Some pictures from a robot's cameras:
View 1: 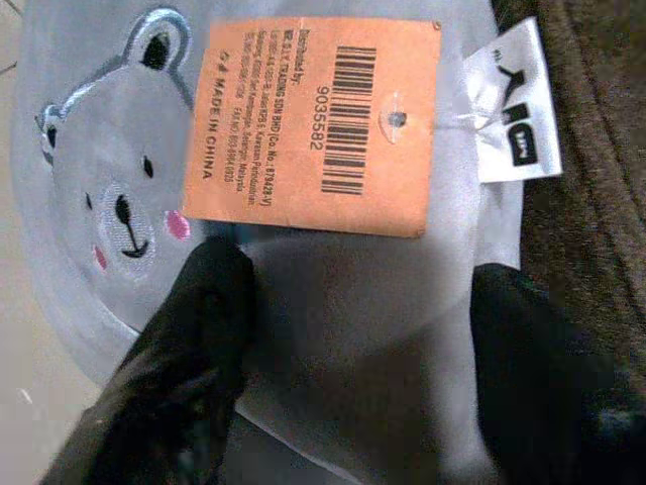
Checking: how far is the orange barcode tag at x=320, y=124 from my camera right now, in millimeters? 78 mm
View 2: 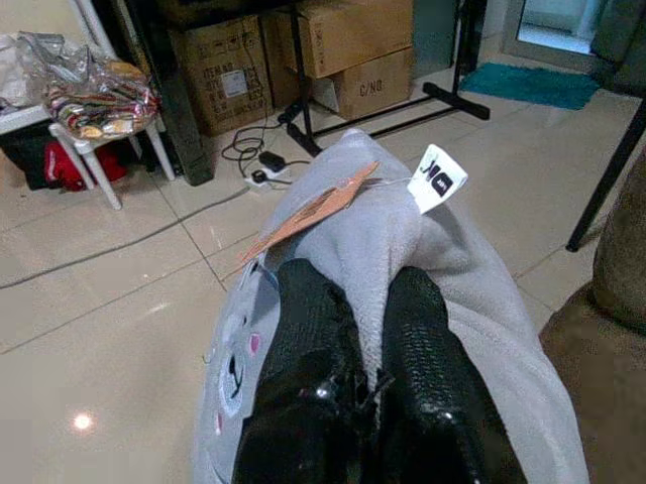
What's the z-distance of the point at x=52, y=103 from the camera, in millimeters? 1109 mm
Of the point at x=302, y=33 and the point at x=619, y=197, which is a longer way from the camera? the point at x=302, y=33
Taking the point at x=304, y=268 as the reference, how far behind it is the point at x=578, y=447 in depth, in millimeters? 32 mm
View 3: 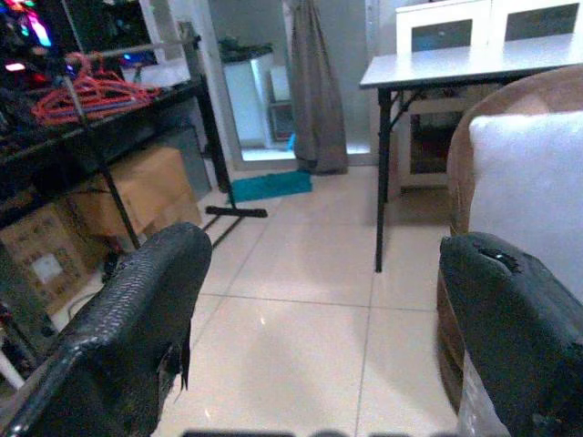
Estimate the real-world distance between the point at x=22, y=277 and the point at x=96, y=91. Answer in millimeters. 582 mm
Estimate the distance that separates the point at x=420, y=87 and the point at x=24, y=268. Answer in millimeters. 1416 mm
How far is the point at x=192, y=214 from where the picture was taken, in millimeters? 1773 mm
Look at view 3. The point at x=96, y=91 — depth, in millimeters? 1132 mm
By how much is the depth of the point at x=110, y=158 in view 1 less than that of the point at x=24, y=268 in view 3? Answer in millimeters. 1169 mm
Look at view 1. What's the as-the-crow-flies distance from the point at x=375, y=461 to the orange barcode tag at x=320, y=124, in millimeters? 70 mm
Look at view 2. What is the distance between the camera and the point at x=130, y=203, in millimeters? 1319 mm
